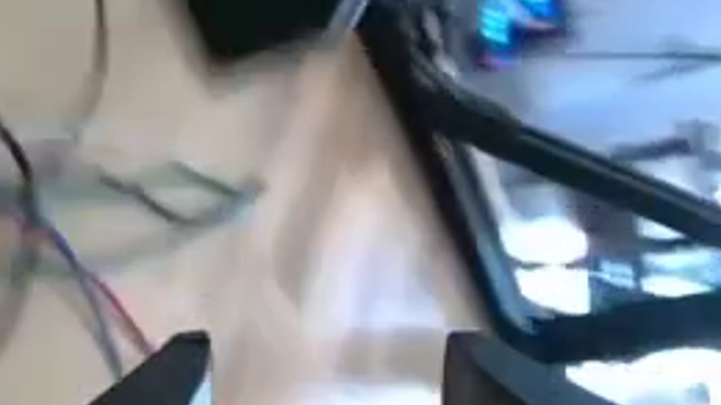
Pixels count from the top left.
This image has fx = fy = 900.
Question: Tell me how far into the scene point (112, 18) sits, measured from the camera. Roughly is fine.
Answer: 11 inches

Question: Depth estimate for point (445, 70), please. Roughly is fine.
Answer: 22 inches

Question: Quick sanity check: point (497, 334) more than 40 inches out from the camera?
Answer: no

Question: Compute the depth difference, point (400, 273) minus point (198, 226). Roughly is fine.
Answer: 8 inches

Question: Please determine how far apart point (400, 273) and point (195, 87) are. Roughly is fine.
Answer: 9 inches

Question: I need to know if point (691, 67) is closer than 76 inches to the camera.
Answer: no

Question: point (195, 87) further than 9 inches from cam
Answer: yes

